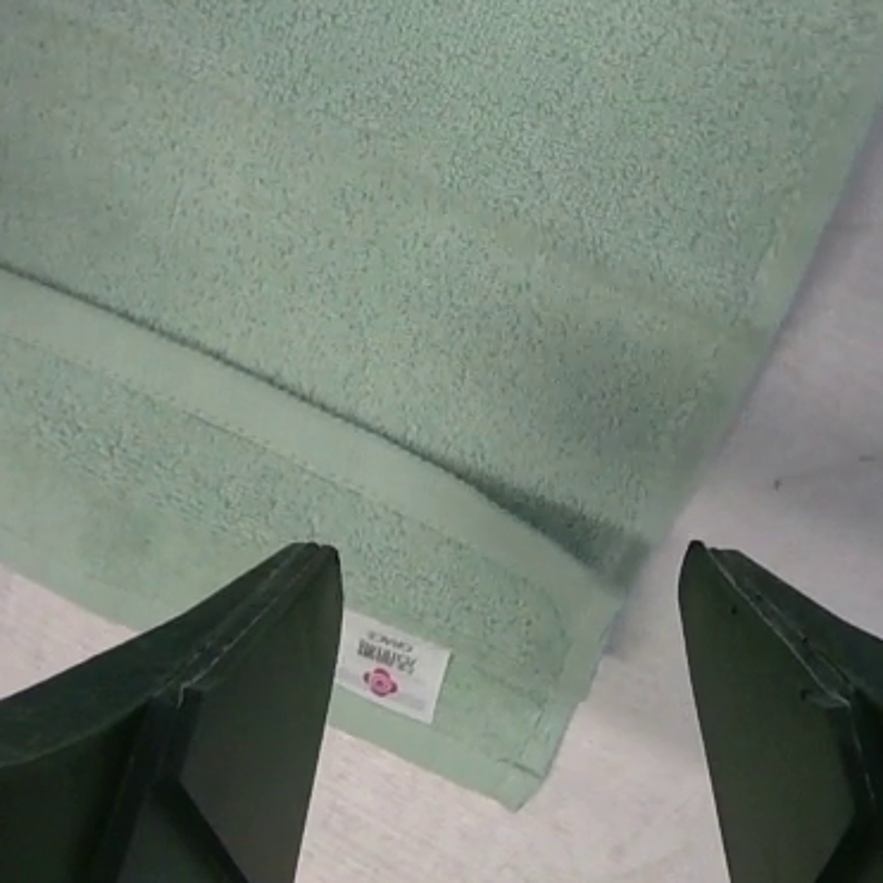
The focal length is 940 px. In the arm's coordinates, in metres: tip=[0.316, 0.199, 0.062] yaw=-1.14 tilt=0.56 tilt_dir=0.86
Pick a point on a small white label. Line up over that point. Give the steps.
Small white label: pixel (386, 667)
Going straight down, the gripper lands at: (566, 423)
Gap right in the picture ≈ -0.045 m
Gap up in the picture ≈ -0.071 m
Picture right, in the arm's axes = (cos(yaw), sin(yaw)) = (cos(-1.14), sin(-1.14)) = (0.418, -0.909)
Picture up, in the arm's axes = (-sin(yaw), cos(yaw)) = (0.909, 0.418)
Move = gap right × picture right + gap up × picture up = -0.045 × (0.418, -0.909) + (-0.071) × (0.909, 0.418) = (-0.083, 0.011) m
Target = tip + move = (0.316, 0.199) + (-0.083, 0.011) = (0.233, 0.210) m
Length of the move = √((-0.083)² + 0.011²) = 0.084 m
Lined up already (within 0.02 m)? 0.084 ≥ 0.02, so no
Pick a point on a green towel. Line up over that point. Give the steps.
Green towel: pixel (360, 208)
Going straight down, the gripper lands at: (566, 423)
Gap right in the picture ≈ -0.047 m
Gap up in the picture ≈ 0.045 m
Picture right, in the arm's axes = (cos(yaw), sin(yaw)) = (cos(-1.14), sin(-1.14)) = (0.418, -0.909)
Picture up, in the arm's axes = (-sin(yaw), cos(yaw)) = (0.909, 0.418)
Move = gap right × picture right + gap up × picture up = -0.047 × (0.418, -0.909) + 0.045 × (0.909, 0.418) = (0.021, 0.062) m
Target = tip + move = (0.316, 0.199) + (0.021, 0.062) = (0.337, 0.261) m
Length of the move = √(0.021² + 0.062²) = 0.065 m
Lined up already (within 0.02 m)? 0.065 ≥ 0.02, so no
